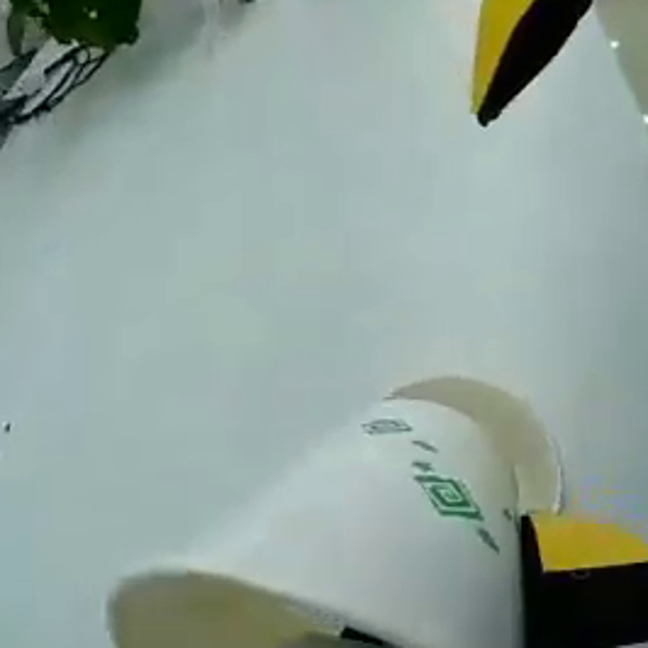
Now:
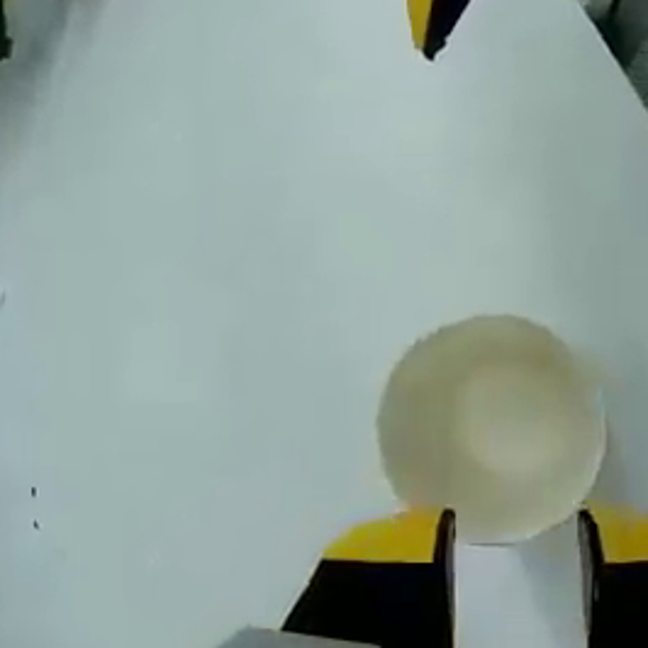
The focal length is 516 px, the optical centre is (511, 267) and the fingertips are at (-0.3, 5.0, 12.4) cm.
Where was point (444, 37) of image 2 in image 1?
[500, 108]
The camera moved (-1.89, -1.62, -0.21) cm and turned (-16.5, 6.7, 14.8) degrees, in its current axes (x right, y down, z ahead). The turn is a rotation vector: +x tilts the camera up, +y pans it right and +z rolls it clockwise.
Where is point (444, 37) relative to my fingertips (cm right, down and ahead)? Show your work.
In image 1: (500, 108)
Lens distortion: too large to triangulate
Estimated depth ≈ 14.9 cm
Right of the camera ≈ -2.1 cm
Down from the camera ≈ -7.2 cm
From the fingertips = (right, down, depth) − fingertips = (-2.1, -7.2, 14.9) − (-0.3, 5.0, 12.4) = (-1.8, -12.2, 2.5) cm
Is that point where the fingertips would close? no
